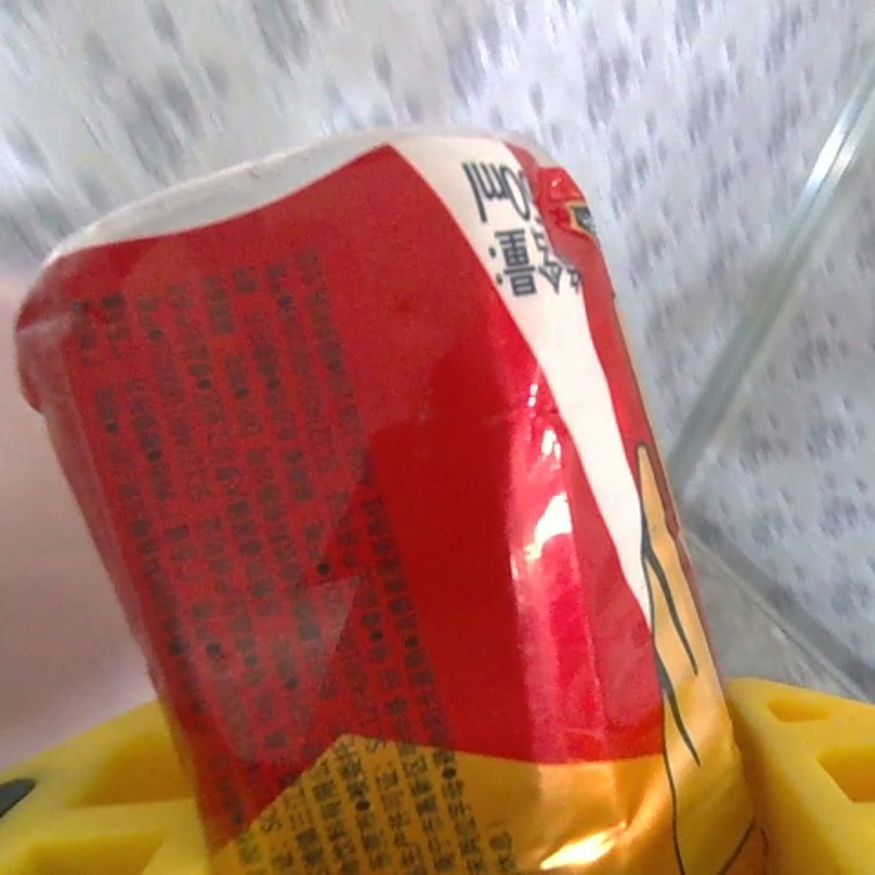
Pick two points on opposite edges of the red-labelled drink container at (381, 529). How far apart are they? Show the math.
Physical span ~ 4.8 cm
Edges: (129, 624), (662, 472)
Span in the image = sqrt((662 - 129)**2 + (624 - 472)**2) = 554 px
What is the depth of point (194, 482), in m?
0.06
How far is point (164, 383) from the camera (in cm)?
5.6
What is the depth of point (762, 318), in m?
0.78
